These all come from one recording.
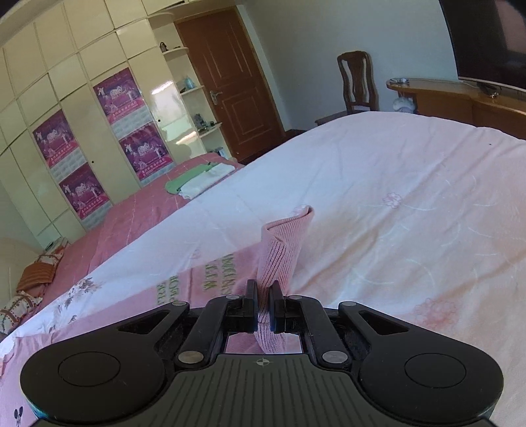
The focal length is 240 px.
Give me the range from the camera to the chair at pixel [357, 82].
1.757 m

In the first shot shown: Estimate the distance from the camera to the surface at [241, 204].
0.381 m

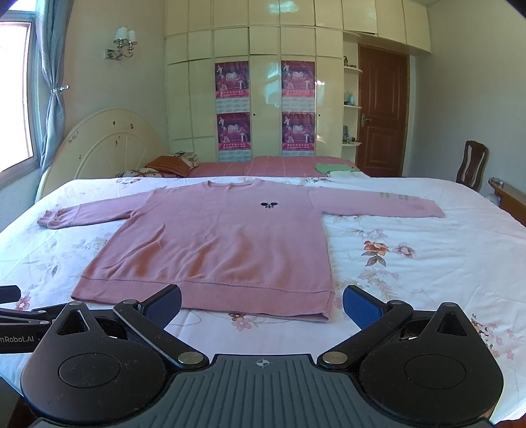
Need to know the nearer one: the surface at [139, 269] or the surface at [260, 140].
the surface at [139, 269]

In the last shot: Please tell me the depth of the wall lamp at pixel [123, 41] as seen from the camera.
1.208 m

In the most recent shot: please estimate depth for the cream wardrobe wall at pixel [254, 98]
2.470 m

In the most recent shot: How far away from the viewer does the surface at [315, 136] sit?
2.674 m

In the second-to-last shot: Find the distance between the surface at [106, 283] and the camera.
0.350 m

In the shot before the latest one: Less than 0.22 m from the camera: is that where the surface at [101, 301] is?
no

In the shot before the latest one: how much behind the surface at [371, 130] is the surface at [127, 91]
1.338 m

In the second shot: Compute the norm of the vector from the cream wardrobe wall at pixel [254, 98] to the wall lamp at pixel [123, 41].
1.575 m

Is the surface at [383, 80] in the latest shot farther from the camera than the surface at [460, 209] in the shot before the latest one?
yes

